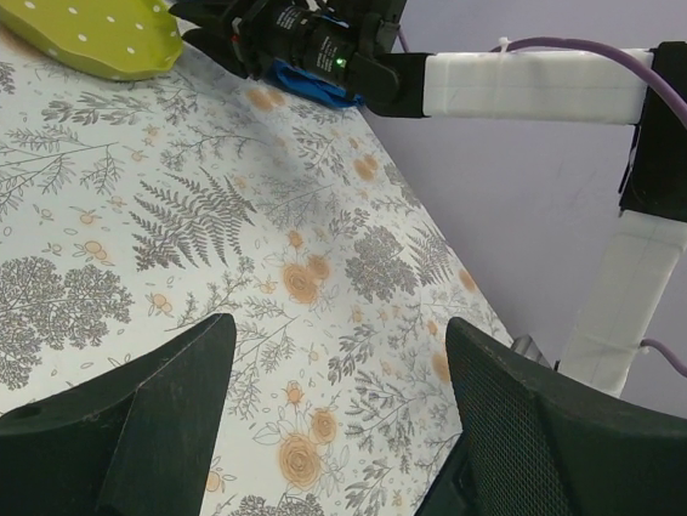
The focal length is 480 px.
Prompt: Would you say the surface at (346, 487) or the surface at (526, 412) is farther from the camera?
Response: the surface at (346, 487)

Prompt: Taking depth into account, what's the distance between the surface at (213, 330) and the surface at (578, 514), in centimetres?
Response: 9.4 centimeters

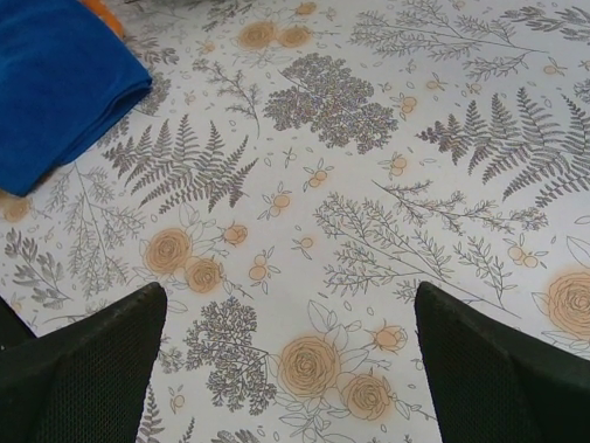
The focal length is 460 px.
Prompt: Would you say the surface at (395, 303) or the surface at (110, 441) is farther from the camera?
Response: the surface at (395, 303)

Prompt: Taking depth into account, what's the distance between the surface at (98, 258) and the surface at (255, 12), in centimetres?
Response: 29.3 centimeters

